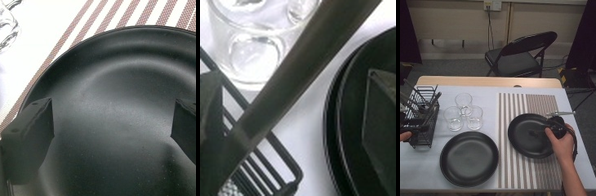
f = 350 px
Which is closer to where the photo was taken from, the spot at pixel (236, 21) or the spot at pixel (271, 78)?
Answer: spot at pixel (271, 78)
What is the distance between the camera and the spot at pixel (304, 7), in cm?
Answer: 25
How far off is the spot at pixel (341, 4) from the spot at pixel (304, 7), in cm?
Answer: 15
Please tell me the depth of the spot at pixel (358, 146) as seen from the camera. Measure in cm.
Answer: 24
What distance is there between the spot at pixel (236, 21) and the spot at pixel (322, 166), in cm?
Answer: 13
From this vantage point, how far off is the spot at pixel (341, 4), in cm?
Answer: 10
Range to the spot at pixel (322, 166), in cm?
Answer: 26
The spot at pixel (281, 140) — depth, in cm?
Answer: 27
